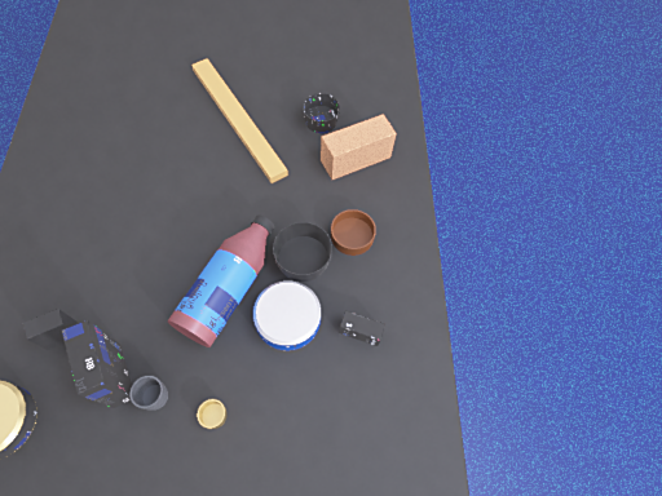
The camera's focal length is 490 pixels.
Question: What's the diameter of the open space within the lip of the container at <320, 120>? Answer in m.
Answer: 0.056

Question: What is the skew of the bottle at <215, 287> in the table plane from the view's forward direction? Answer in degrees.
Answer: 23

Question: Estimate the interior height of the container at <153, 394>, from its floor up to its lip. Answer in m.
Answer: 0.033

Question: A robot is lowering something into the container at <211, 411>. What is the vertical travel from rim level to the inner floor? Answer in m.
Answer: 0.017

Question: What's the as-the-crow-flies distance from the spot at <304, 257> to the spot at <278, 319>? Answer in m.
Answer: 0.109

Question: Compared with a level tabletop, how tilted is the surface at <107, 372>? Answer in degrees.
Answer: 90

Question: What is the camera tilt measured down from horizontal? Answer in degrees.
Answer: 64

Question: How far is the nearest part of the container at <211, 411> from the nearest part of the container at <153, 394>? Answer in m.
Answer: 0.043

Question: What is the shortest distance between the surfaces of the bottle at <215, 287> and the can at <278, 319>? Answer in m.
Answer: 0.019

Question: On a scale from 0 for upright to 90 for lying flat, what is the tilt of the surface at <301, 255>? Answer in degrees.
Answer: 90

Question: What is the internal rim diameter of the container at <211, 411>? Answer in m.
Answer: 0.029

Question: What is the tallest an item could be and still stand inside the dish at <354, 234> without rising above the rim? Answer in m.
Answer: 0.019

